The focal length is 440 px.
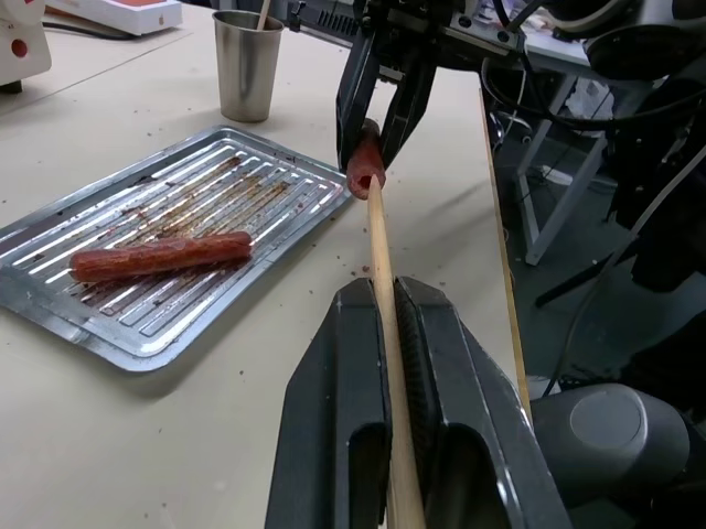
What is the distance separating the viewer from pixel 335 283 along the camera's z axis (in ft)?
0.85

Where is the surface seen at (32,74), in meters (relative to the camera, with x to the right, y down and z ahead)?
(-0.262, -0.165, 0.361)

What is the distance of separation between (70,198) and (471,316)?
256mm

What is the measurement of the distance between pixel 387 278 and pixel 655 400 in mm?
369

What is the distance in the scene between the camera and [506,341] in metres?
0.25

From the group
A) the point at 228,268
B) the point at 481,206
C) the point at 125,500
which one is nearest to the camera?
the point at 125,500

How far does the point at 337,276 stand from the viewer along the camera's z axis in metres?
0.27

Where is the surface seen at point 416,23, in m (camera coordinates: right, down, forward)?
(0.032, -0.115, 0.199)

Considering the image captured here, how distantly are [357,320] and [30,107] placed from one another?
42.0 cm

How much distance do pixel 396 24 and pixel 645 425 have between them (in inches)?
13.54

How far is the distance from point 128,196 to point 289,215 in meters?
0.10

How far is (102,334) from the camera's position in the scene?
0.658 feet

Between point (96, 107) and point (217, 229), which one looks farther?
point (96, 107)

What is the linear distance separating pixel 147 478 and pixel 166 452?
11mm

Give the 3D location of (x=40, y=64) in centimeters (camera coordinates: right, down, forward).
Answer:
(-25.8, -17.5, 36.4)

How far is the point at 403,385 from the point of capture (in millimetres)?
75

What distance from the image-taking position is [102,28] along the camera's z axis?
540mm

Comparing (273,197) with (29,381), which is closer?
(29,381)

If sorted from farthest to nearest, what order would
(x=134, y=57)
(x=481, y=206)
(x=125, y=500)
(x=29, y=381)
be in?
(x=134, y=57)
(x=481, y=206)
(x=29, y=381)
(x=125, y=500)

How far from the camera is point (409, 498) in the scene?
6.5 cm

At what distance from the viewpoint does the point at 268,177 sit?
1.083ft

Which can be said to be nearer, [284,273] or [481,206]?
[284,273]

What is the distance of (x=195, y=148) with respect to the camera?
34.3 centimetres
